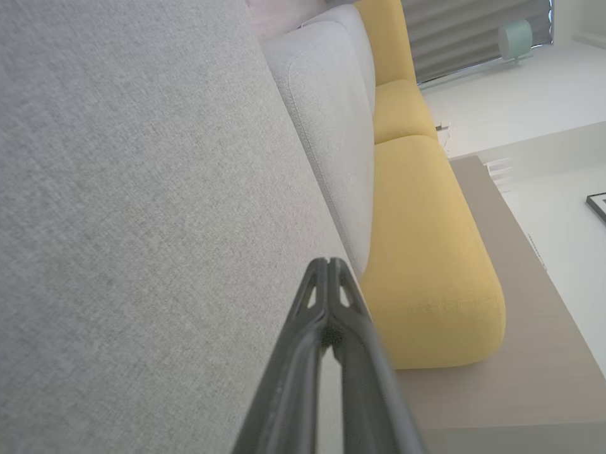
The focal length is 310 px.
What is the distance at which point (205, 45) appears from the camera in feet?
0.812

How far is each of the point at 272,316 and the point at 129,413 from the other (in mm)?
122

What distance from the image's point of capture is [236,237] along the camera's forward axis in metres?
0.225

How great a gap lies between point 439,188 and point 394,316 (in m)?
0.564

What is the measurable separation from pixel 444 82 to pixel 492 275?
2.936 metres

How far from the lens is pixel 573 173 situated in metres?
1.714

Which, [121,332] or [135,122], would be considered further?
[135,122]

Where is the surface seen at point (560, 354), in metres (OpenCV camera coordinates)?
(0.715, 0.356, 0.774)

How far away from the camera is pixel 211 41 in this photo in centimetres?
25.7

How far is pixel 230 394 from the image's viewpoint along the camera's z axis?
0.629 feet

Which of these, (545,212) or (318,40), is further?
(545,212)

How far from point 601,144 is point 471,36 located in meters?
2.030

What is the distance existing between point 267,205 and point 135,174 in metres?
0.125

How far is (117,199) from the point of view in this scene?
15.2 centimetres

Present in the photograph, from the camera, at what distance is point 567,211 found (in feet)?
4.921

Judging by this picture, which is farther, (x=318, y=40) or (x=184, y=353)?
(x=318, y=40)

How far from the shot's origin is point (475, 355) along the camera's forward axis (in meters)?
0.801

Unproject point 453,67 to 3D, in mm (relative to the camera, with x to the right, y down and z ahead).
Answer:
(1608, -1716, 3221)

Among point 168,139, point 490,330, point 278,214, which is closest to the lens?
point 168,139

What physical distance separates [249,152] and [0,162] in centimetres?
17.1

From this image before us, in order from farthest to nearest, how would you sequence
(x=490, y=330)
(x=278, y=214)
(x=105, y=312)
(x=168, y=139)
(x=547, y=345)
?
(x=547, y=345) > (x=490, y=330) > (x=278, y=214) > (x=168, y=139) > (x=105, y=312)

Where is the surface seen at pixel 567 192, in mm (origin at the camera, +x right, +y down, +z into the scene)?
(1492, -198, 1610)

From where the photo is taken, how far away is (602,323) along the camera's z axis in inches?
39.72
